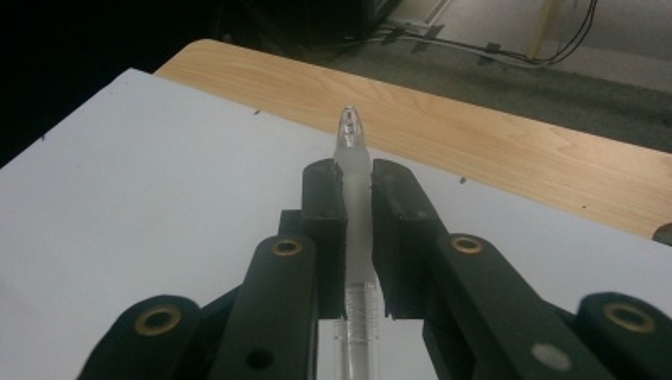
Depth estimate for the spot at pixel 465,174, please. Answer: The camera is 30.8 cm from the spot at pixel 465,174.
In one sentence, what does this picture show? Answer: The picture shows a black robotic gripper grasping a translucent pen-like object above a white-covered wooden table.
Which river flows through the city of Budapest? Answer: The Danube flows through Budapest.
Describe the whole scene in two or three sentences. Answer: A black gripper holds a clear, pen-like object upright between its two jaws. Below it, a white sheet covers much of a light wood-coloured table. Beyond the table, dark cables run across a grey floor.
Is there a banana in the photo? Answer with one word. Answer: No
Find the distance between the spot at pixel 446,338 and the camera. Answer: Somewhere near 7.1 cm.
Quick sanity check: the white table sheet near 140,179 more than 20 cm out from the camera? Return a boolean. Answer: true
